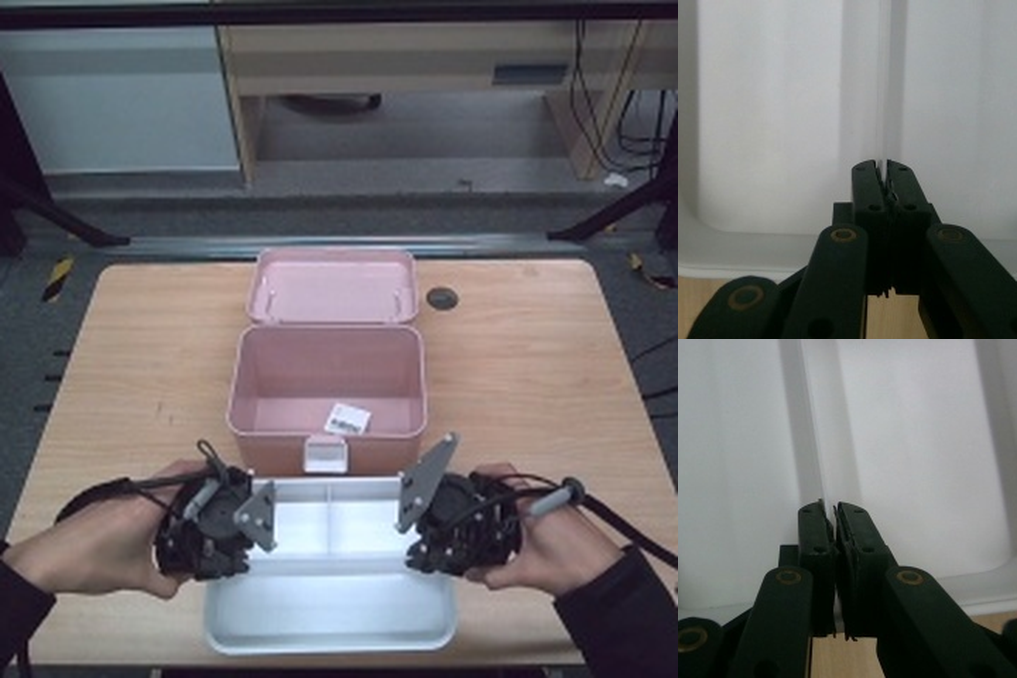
How far off is the surface at column 873, row 429 from whoever took this picture? No need to be exact. -> 19cm
Which one is closer up, the surface at column 931, row 609 or the surface at column 863, row 437? -> the surface at column 931, row 609
How far is the surface at column 972, row 376 located from the surface at column 916, row 397? No need to be exact. -> 4cm
How far back from the lens is the surface at column 785, row 538? No need to be exact. -> 17cm
